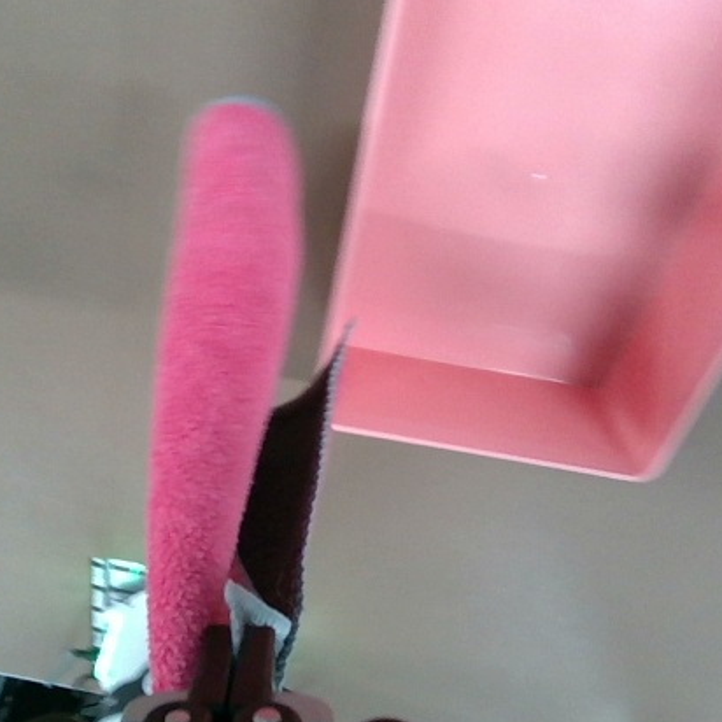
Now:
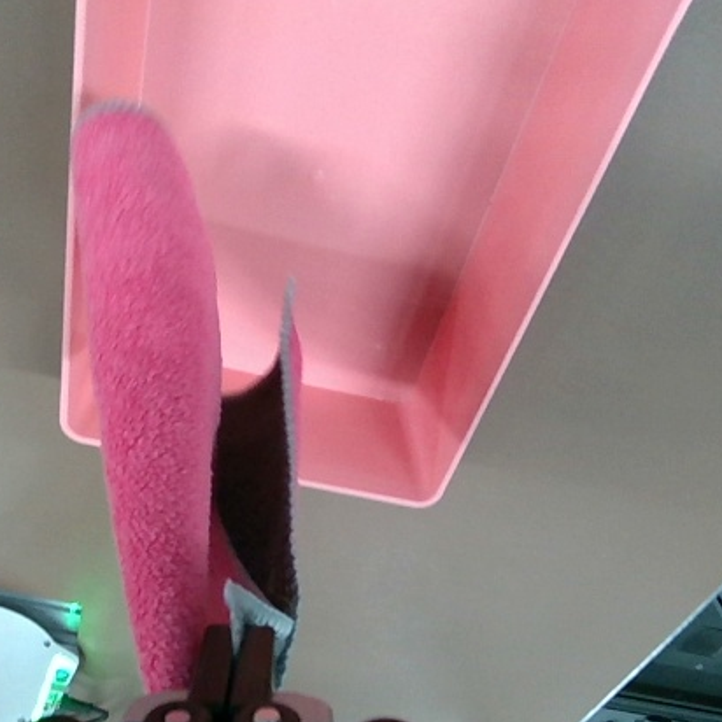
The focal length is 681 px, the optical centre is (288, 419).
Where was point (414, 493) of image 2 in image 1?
[626, 467]
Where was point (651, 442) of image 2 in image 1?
out of view
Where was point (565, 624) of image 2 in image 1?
out of view
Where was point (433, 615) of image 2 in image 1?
[610, 599]
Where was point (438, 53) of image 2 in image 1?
[659, 61]
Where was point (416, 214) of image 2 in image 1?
[625, 210]
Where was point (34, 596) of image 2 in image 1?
hidden
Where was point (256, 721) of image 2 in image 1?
on the gripper
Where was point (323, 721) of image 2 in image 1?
on the gripper
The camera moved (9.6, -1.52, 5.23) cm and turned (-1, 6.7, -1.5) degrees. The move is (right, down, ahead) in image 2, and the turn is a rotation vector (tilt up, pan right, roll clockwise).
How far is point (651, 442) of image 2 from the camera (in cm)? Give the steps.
Match in image 1: out of view, so can't triangulate
Estimated depth ≈ 52.8 cm
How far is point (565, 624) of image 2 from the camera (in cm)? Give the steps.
Match in image 1: out of view, so can't triangulate
Estimated depth ≈ 66.8 cm
